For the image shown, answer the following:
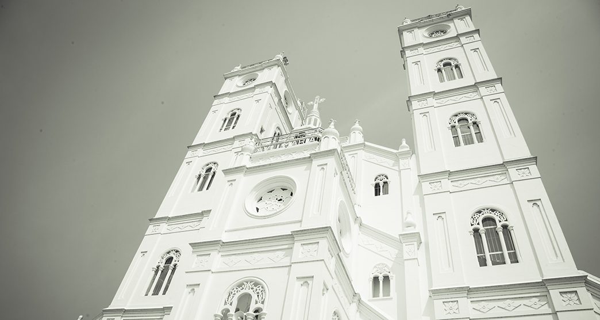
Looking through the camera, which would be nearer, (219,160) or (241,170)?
(241,170)

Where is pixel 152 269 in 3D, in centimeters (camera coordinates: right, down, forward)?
(-660, 490, 1758)

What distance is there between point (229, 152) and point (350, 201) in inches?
356

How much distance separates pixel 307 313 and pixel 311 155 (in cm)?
610

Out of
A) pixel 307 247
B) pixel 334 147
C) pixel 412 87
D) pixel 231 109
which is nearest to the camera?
pixel 307 247

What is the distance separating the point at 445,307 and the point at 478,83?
38.7ft

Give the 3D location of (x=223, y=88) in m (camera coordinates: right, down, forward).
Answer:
(-5.50, -5.13, 28.12)

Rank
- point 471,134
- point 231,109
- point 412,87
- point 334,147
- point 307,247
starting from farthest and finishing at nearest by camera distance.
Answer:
point 231,109, point 412,87, point 471,134, point 334,147, point 307,247

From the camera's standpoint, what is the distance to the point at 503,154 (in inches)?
642

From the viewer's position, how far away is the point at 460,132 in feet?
60.0

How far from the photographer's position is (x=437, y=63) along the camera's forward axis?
2250 cm

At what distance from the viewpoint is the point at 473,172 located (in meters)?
16.3

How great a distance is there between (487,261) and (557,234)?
2429 mm

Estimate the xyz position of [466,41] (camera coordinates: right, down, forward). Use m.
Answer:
(9.76, -6.94, 22.95)

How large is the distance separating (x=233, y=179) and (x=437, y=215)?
8161 mm

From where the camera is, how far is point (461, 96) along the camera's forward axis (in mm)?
19766

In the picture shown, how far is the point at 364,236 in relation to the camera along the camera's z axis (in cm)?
1641

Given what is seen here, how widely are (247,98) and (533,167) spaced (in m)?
17.1

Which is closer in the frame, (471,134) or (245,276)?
(245,276)

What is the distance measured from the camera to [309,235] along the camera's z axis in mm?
12141

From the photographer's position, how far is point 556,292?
1189cm

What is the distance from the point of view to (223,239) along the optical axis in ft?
44.3

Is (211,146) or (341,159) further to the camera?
(211,146)
